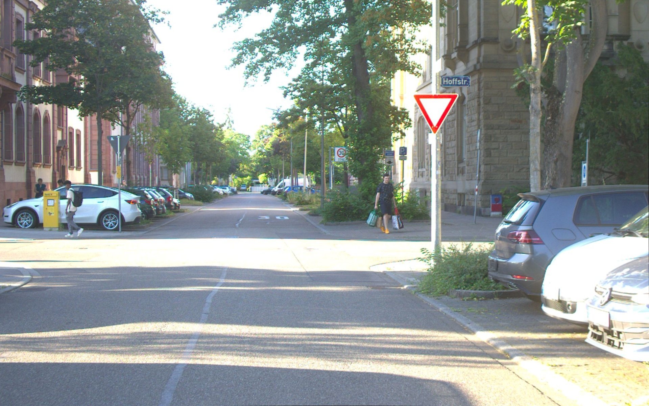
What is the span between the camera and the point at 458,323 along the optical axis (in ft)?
43.3

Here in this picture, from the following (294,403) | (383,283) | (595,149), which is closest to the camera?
(294,403)

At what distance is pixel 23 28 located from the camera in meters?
48.3

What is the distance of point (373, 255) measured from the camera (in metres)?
25.4

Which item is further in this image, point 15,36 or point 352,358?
point 15,36

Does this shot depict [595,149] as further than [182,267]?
Yes

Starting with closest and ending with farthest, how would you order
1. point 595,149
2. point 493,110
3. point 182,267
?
point 182,267, point 595,149, point 493,110

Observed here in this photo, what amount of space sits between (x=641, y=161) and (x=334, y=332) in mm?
29312

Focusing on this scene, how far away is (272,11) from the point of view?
48.5 m

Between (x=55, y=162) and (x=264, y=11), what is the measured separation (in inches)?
698

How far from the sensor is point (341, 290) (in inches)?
678

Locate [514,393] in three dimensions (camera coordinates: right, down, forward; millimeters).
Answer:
(1443, 1446, 8685)

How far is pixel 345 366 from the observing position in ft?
32.1

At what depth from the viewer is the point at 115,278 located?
19139 millimetres

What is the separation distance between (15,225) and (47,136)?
20.6 meters

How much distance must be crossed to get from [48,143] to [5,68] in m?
14.5

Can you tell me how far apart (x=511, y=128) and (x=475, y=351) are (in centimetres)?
3631

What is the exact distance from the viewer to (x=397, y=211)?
37.1 metres

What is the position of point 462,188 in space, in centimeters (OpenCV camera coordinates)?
(639, -46, 5275)

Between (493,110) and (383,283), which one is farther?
(493,110)

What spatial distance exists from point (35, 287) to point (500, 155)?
30792 millimetres

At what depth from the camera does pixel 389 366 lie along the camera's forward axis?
9799 millimetres

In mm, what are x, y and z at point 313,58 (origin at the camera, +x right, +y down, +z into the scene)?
(-380, -5856, 48479)
